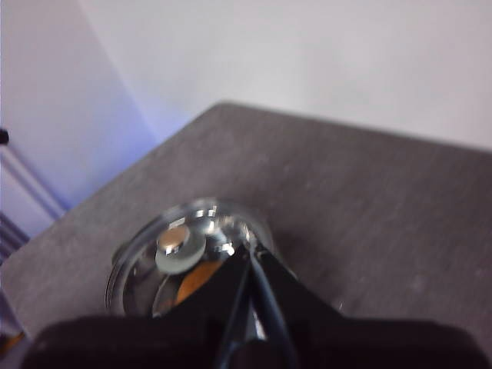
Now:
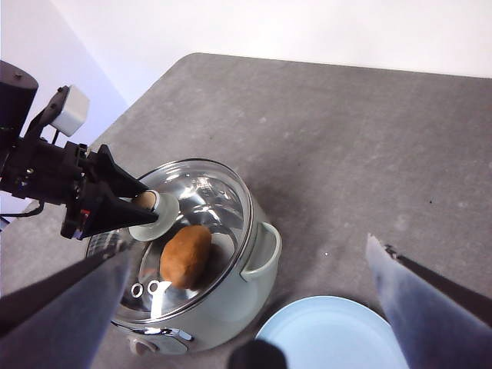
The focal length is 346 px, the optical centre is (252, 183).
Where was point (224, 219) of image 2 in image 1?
hidden
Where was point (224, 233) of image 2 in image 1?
hidden
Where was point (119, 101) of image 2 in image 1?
[147, 136]
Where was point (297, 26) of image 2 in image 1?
[326, 87]
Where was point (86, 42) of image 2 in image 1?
[126, 80]
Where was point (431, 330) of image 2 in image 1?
on the gripper
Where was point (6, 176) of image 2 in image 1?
moved
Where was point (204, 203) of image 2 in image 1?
[225, 240]
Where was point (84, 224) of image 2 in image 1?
moved
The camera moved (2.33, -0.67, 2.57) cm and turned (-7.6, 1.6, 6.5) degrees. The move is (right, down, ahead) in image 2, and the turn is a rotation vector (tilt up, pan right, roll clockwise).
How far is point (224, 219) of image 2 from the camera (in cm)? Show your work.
Match in image 1: hidden, so can't triangulate
Estimated depth ≈ 54.7 cm
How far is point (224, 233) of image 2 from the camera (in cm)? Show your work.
Match in image 1: hidden, so can't triangulate
Estimated depth ≈ 55.9 cm
